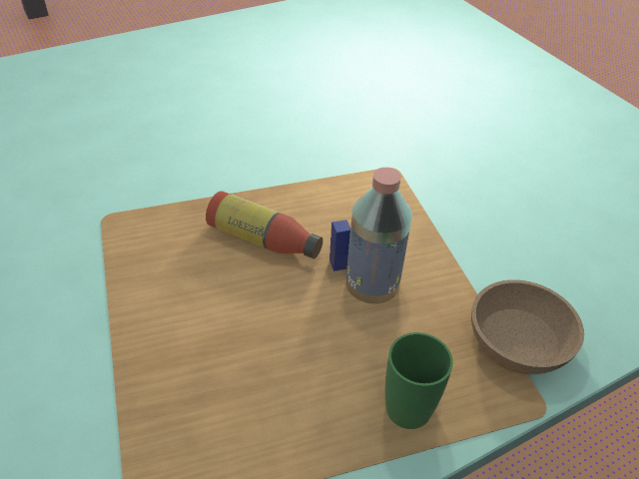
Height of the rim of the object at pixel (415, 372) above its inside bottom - 89 mm
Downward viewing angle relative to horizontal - 44 deg
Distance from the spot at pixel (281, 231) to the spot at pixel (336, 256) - 78 mm
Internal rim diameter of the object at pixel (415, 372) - 57 mm
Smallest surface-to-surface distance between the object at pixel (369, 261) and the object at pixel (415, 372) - 115 mm
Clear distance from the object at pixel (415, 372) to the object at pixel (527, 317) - 75 mm
